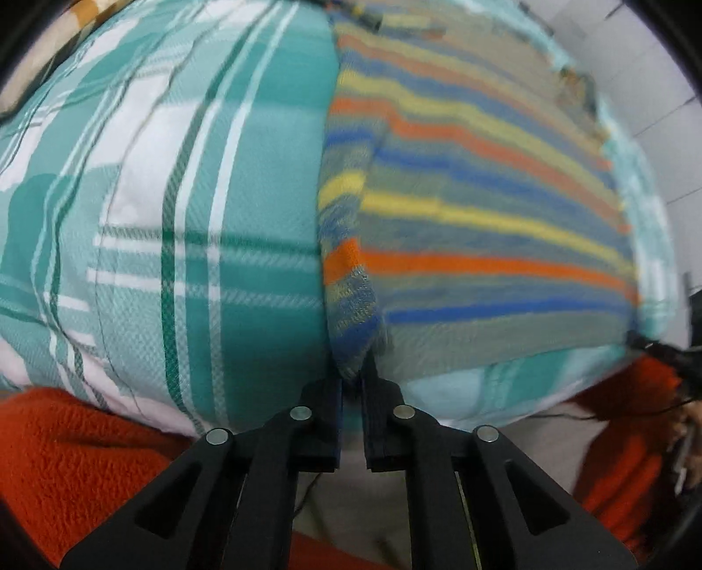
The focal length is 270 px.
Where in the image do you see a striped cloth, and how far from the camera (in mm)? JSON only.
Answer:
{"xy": [482, 228], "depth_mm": 120}

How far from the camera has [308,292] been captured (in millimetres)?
97

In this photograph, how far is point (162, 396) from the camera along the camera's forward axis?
0.08 meters

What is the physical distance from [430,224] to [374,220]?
1.04 inches

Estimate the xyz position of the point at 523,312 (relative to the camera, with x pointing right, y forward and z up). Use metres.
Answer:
(0.093, 0.121, -0.013)

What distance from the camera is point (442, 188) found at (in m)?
0.12

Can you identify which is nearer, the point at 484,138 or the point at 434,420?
the point at 434,420

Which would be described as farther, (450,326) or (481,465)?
(450,326)

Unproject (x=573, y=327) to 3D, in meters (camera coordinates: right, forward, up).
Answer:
(0.149, 0.131, -0.025)

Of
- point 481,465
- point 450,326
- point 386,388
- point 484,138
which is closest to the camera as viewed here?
point 481,465

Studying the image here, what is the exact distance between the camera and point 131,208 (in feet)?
0.27

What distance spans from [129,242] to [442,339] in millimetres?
137

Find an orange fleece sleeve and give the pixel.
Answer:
(79, 464)

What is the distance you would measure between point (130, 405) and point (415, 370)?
127 mm

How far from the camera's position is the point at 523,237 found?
12.5 centimetres

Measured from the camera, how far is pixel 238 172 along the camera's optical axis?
94 millimetres

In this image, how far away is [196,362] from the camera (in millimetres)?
87

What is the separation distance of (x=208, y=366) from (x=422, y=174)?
0.12 meters

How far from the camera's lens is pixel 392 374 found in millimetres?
102
